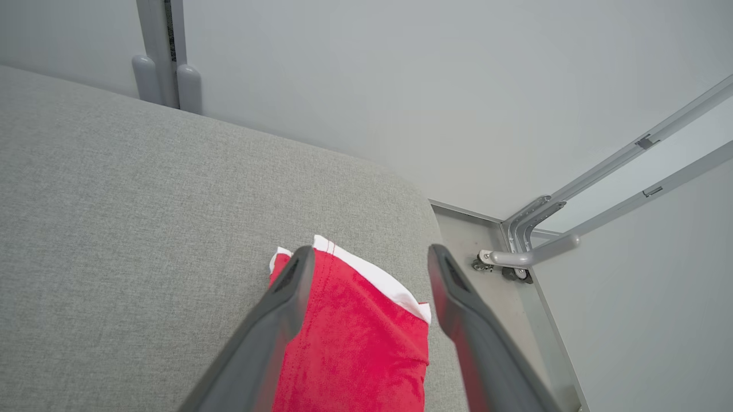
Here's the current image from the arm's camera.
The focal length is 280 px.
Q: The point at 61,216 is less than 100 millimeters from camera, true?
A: no
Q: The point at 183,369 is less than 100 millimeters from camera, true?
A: no
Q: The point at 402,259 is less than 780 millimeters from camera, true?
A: yes
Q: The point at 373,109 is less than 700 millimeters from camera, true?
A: yes
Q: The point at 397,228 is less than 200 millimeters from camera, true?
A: no
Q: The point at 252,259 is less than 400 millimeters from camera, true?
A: yes
